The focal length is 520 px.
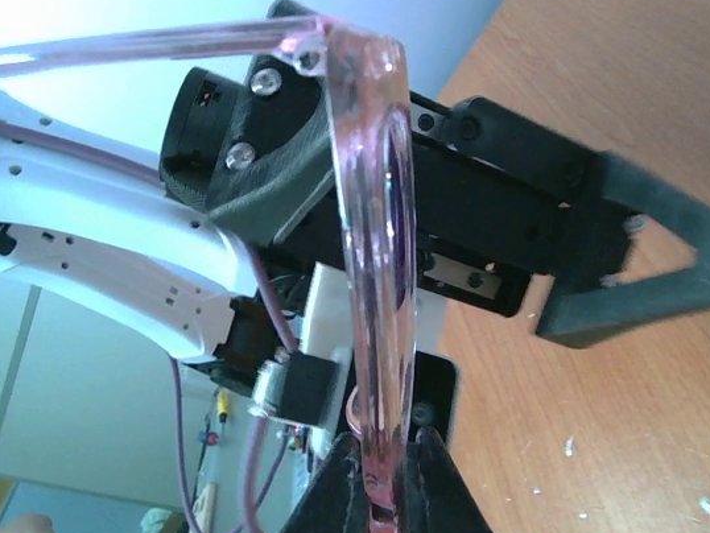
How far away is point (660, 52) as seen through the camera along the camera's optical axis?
0.31 metres

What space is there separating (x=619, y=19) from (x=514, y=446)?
301mm

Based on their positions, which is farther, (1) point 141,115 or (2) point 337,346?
(1) point 141,115

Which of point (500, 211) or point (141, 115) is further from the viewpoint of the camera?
point (141, 115)

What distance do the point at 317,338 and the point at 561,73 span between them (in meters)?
0.33

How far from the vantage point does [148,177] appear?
0.28 metres

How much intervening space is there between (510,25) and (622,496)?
0.44m

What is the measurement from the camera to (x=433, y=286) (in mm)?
179

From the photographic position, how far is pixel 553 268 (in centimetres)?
16.9

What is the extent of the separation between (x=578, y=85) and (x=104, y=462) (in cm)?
178.0

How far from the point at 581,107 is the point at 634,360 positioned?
195 mm

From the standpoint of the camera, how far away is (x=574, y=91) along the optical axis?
37.0 centimetres

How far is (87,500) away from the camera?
1.78 meters

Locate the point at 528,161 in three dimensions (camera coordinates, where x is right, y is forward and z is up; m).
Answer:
(0.055, 0.160, 0.033)

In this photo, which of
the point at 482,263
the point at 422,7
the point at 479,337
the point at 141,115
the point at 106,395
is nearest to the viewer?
the point at 482,263

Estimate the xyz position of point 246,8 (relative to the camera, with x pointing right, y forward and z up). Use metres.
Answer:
(-0.127, 0.611, 0.302)

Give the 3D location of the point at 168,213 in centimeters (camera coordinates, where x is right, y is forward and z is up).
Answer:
(-9.9, 27.9, 2.8)

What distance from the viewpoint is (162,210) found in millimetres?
279

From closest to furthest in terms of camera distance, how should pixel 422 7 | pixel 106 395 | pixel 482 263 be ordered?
pixel 482 263 < pixel 422 7 < pixel 106 395

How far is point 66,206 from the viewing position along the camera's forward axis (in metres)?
0.28

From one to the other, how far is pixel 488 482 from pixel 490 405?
0.05 metres

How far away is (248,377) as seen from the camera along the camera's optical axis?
0.49 meters
